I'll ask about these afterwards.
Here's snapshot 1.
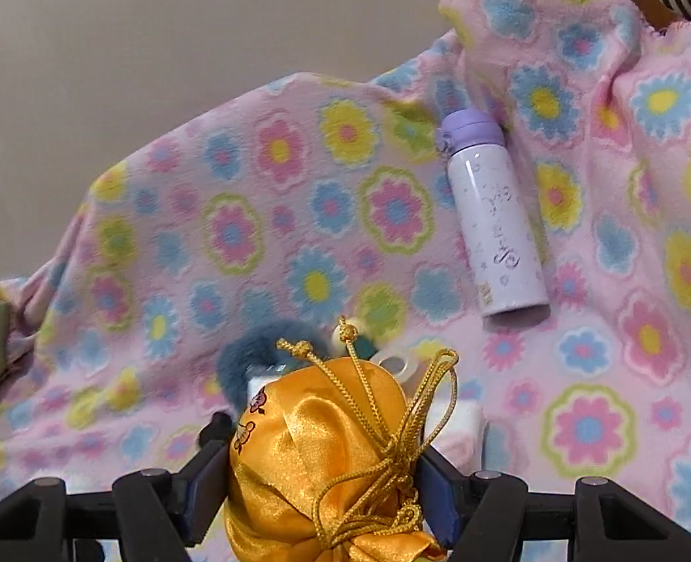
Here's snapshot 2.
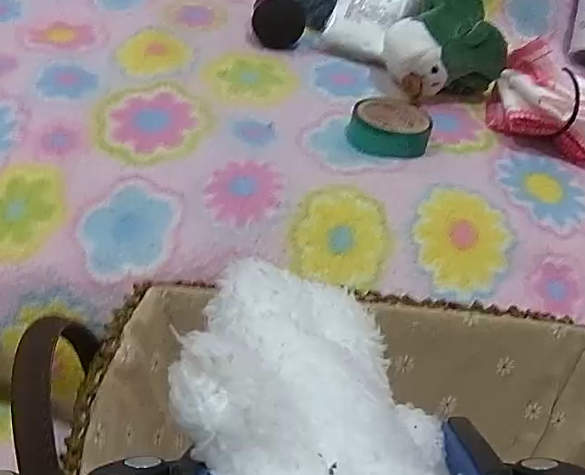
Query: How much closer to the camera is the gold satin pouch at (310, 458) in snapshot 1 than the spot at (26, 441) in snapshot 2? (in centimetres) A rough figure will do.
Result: 6
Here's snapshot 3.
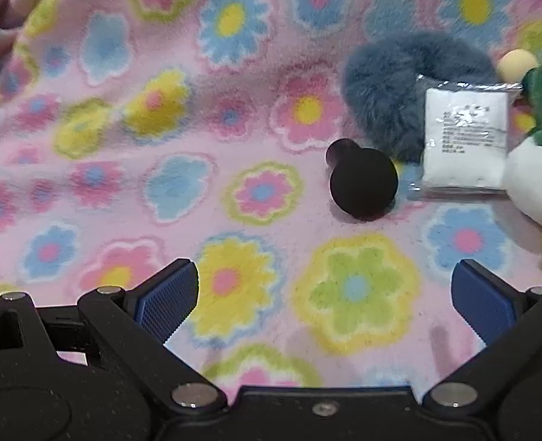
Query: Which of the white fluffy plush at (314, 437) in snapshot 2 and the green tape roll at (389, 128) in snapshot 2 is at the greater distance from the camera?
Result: green tape roll
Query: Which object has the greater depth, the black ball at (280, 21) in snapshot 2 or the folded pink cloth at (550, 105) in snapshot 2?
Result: black ball
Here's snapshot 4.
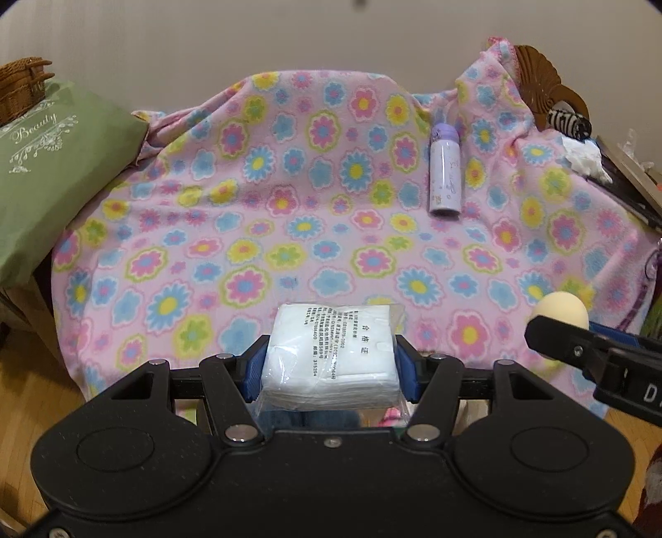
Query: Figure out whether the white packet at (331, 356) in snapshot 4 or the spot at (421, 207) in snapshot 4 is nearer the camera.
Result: white packet at (331, 356) in snapshot 4
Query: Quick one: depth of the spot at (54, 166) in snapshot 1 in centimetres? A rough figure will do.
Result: 52
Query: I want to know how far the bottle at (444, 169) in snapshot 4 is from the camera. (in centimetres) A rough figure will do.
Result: 54
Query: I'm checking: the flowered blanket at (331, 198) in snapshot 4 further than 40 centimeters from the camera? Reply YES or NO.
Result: YES.
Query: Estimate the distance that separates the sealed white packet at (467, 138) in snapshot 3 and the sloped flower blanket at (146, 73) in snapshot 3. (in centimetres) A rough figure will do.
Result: 25
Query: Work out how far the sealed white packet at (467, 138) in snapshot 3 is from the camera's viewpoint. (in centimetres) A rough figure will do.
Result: 22
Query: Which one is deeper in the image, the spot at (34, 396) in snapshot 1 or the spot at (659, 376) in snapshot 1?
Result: spot at (34, 396) in snapshot 1
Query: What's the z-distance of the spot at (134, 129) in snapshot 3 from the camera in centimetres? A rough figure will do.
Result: 32
